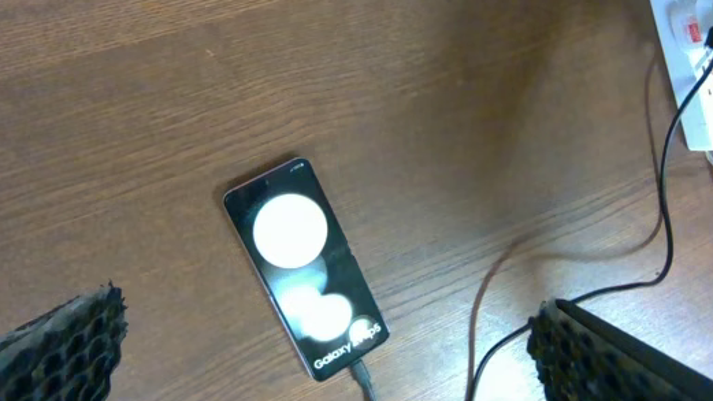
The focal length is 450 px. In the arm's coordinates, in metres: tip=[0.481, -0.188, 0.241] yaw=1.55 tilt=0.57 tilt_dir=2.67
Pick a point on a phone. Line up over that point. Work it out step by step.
Phone: pixel (277, 207)
Going straight down, the gripper lands at: (247, 224)
Offset right in the picture: about 0.022 m
Offset up in the picture: about 0.012 m
Picture right, in the arm's axes = (cos(yaw), sin(yaw)) = (cos(1.55), sin(1.55)) = (0.021, 1.000)
Picture up, in the arm's axes = (-sin(yaw), cos(yaw)) = (-1.000, 0.021)
Move = offset right * picture right + offset up * picture up = 0.022 * (0.021, 1.000) + 0.012 * (-1.000, 0.021) = (-0.012, 0.022) m
Goal = tip + move = (0.481, -0.188) + (-0.012, 0.022) = (0.469, -0.166) m
Distance to move = sqrt((-0.012)^2 + 0.022^2) = 0.025 m
Already lined up (within 0.02 m)? 0.025 >= 0.02, so no
